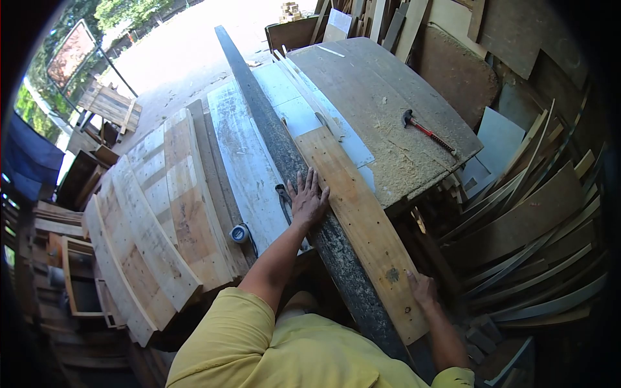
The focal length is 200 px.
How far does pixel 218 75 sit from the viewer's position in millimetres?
2279

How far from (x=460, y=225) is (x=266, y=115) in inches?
53.81

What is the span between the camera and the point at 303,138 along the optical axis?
690 millimetres

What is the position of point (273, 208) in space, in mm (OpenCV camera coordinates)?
(-114, 37, 629)

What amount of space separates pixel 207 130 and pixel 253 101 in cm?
24.9

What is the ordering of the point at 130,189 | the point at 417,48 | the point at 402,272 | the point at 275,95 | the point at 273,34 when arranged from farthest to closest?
the point at 273,34, the point at 417,48, the point at 275,95, the point at 130,189, the point at 402,272

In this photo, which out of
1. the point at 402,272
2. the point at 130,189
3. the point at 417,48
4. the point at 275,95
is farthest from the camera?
the point at 417,48

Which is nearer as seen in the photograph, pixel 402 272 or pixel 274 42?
pixel 402 272

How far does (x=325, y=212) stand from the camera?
57.0cm

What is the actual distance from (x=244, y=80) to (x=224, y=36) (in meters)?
0.89

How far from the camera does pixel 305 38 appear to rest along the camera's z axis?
166.4cm

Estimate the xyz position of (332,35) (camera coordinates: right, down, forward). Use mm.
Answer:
(222, -1630, 1536)

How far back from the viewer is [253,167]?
688 mm

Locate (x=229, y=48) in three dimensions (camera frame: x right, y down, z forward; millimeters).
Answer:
(-569, -1053, 1055)

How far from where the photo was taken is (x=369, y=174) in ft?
2.12

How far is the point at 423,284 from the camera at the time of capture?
47.1 centimetres

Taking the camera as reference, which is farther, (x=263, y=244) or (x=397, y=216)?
(x=397, y=216)

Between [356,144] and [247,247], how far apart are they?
20.10 inches

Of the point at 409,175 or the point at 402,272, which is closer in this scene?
the point at 402,272

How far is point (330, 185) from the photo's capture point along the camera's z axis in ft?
2.03

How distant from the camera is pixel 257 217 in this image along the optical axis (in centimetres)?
62.4

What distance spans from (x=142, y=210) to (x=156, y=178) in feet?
0.45

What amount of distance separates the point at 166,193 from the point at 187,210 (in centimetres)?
13.6
